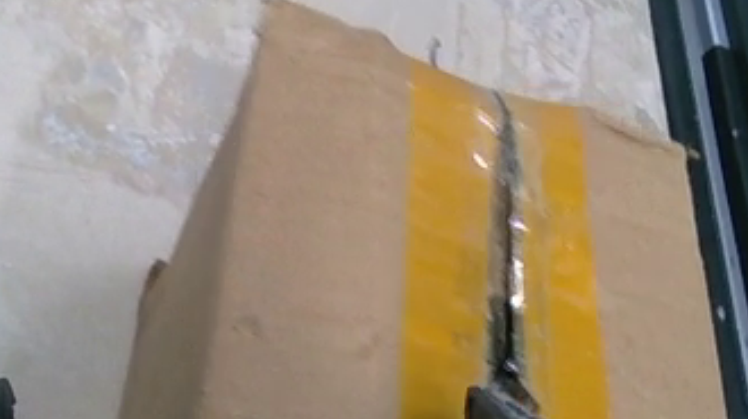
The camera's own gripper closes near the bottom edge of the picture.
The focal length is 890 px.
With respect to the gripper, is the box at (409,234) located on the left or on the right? Right, no doubt.
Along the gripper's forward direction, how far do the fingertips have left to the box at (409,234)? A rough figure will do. 4 centimetres more.
